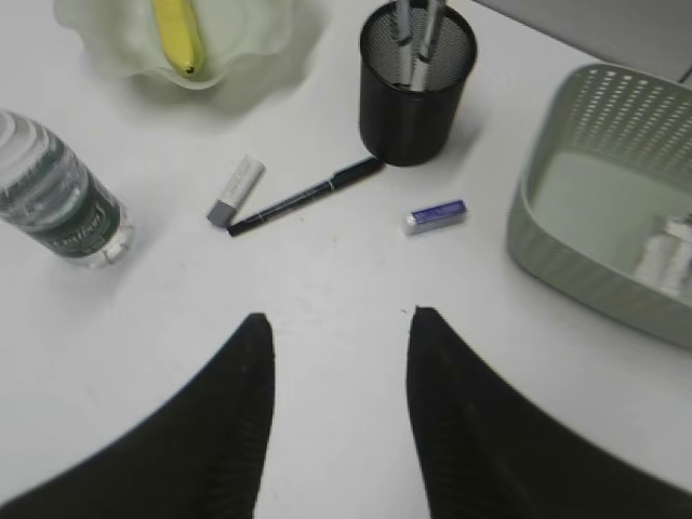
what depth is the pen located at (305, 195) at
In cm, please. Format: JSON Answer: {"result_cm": 42.2}
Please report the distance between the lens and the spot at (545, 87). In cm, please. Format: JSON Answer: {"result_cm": 46.6}
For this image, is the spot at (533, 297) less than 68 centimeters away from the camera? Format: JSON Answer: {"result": true}
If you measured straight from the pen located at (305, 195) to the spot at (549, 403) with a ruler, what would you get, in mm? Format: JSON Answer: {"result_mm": 235}
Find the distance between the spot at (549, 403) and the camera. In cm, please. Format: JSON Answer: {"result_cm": 37.2}
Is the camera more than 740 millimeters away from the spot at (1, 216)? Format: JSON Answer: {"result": false}
